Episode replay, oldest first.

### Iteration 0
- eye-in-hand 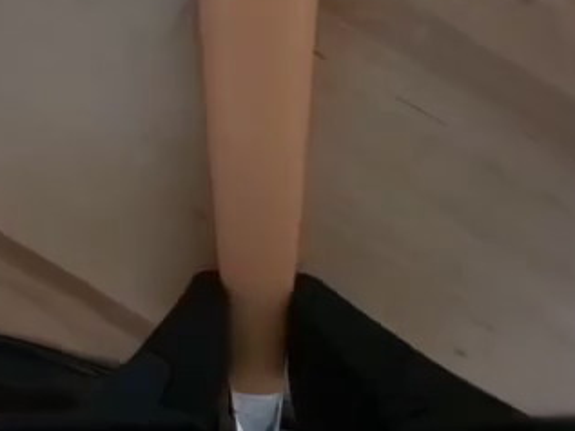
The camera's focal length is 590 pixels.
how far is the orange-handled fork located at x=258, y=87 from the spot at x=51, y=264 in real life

5.2 centimeters.


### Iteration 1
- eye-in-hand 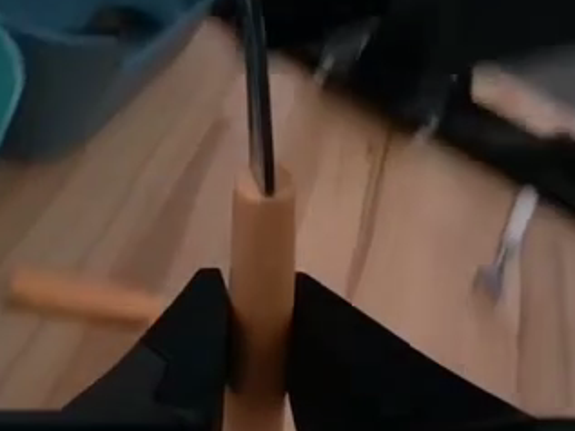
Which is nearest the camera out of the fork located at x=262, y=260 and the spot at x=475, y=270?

The fork located at x=262, y=260.

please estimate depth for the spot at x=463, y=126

56.3 centimeters.

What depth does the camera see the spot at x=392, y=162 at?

52.3 centimeters.

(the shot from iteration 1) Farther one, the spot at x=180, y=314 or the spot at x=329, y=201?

The spot at x=329, y=201.


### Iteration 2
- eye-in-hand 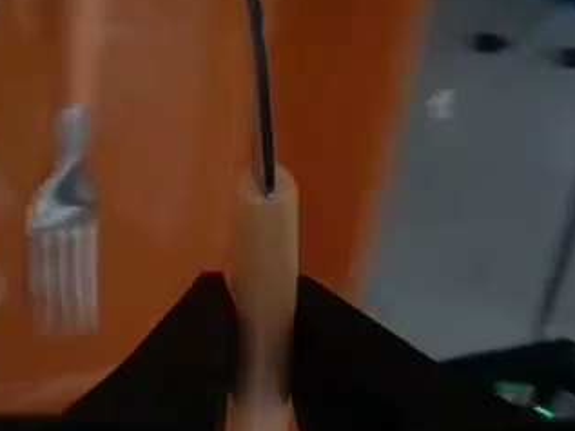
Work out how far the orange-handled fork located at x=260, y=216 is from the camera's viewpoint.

8.9 centimeters.

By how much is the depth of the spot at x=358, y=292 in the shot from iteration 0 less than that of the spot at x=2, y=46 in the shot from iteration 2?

9.7 centimeters.

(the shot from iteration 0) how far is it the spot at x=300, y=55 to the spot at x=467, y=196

4.0 centimeters.


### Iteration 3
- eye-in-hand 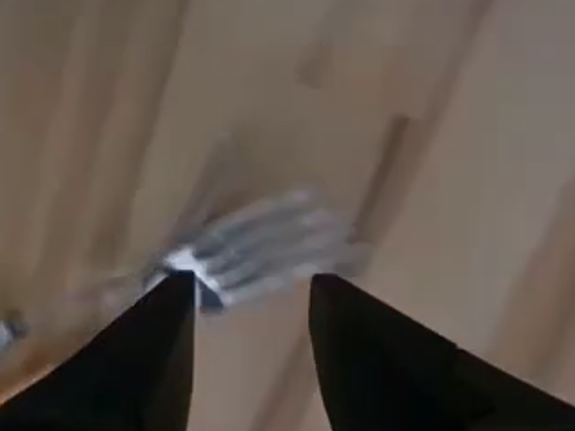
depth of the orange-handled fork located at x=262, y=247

16.3 centimeters.

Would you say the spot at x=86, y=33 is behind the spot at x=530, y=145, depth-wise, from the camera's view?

No.


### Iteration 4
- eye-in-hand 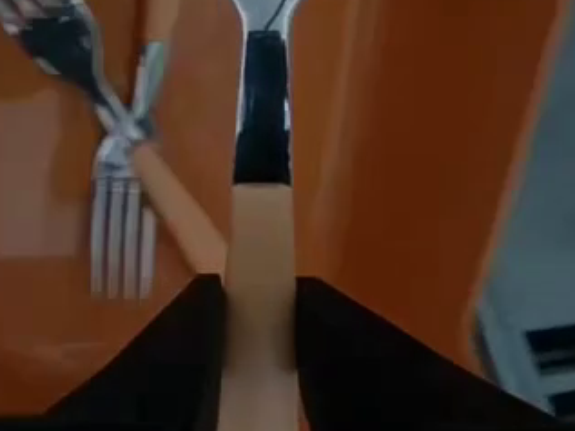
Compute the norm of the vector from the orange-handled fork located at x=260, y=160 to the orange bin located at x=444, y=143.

13.9 centimeters.

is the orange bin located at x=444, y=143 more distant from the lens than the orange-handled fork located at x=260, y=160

Yes.

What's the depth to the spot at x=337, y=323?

8.3 centimeters.

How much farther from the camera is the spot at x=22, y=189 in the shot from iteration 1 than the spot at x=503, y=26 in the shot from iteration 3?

19.4 centimeters.

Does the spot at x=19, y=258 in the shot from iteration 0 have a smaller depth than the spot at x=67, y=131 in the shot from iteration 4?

Yes.

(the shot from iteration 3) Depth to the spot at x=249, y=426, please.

18.5 centimeters.

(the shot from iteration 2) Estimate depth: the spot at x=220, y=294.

9.2 centimeters.

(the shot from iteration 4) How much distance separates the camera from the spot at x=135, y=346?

7.2 centimeters.

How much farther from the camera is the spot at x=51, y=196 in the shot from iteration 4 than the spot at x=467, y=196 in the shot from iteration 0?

10.6 centimeters.

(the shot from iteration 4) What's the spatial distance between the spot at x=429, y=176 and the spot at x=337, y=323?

15.6 centimeters.

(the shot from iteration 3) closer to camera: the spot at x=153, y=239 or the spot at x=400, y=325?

The spot at x=400, y=325.

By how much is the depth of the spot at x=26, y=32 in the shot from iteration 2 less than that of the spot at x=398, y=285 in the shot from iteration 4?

3.5 centimeters.

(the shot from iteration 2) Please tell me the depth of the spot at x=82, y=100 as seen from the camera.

22.4 centimeters.

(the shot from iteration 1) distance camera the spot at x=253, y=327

9.3 centimeters.

